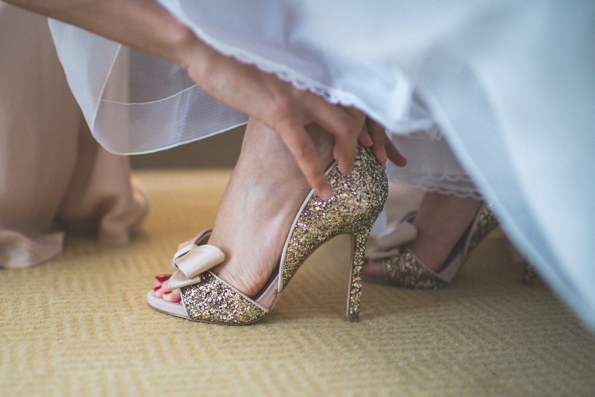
Looking at this photo, what's the depth of the nude grosgrain bow on shoe at (194, 261), in centimetres? Leave out the unit. 61.0
Tell me the distance from the viewpoint to point (340, 213). Answer in centimetres. Leave out the unit. 61.6
Where along the depth axis is point (379, 194), counting from the camera, in centimetres? Leave out the unit. 62.6
